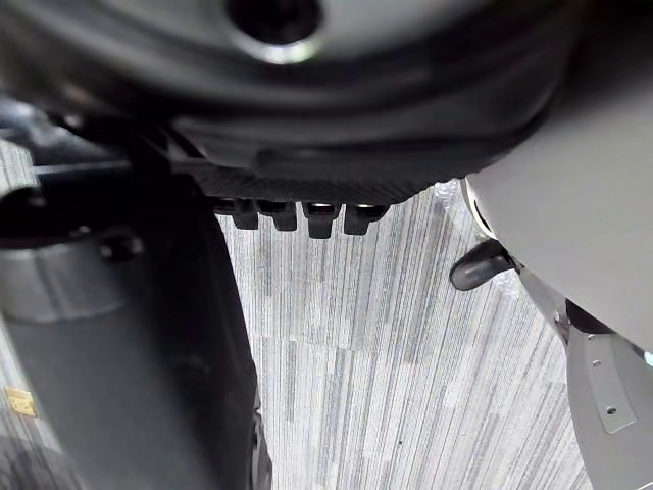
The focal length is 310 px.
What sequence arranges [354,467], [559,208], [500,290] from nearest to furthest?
[559,208], [500,290], [354,467]

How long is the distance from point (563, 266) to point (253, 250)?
0.741 metres

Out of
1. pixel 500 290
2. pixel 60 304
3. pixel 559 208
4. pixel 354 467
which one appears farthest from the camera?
pixel 354 467

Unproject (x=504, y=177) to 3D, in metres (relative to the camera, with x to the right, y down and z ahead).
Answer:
(0.042, -0.017, 0.074)

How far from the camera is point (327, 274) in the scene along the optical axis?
749mm

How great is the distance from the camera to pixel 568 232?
0.232 feet

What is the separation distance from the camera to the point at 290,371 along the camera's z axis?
929 mm

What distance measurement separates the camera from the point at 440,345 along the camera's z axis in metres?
0.764

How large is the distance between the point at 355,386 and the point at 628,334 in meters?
0.899

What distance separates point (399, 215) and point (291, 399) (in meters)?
0.701

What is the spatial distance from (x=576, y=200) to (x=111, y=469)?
0.110 m

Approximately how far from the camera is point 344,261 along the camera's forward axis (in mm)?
724

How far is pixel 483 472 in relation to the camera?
913 millimetres

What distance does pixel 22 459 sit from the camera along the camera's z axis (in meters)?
0.958

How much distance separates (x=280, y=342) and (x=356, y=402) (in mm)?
292

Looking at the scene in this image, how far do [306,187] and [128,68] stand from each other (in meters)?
0.036

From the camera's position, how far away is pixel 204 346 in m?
0.066

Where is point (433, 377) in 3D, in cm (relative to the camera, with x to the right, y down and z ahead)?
(26.6, 33.7, 80.9)

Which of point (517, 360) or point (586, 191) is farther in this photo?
point (517, 360)

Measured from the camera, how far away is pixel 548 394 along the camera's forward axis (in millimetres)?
755

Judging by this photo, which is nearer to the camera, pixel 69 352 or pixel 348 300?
pixel 69 352

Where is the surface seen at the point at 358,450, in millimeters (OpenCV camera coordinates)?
(87, 660, 1008)

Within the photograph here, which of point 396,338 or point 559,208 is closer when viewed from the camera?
point 559,208
